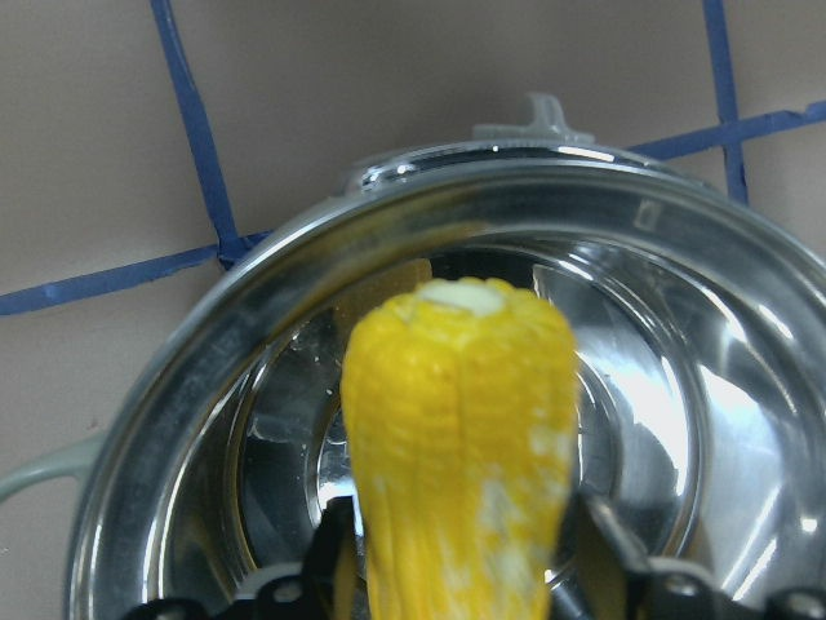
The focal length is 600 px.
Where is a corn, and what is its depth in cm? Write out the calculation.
Pixel: (460, 368)
Endpoints: (350, 448), (572, 448)
Apparent size = 572 - 350 = 222 px
Actual size ≈ 5.7 cm
Distance from the camera = focal length · actual size / apparent size = 600 · 5.7 / 222 = 15.4 cm
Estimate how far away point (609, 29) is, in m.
0.28
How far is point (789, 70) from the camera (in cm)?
28.8
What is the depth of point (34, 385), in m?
0.27
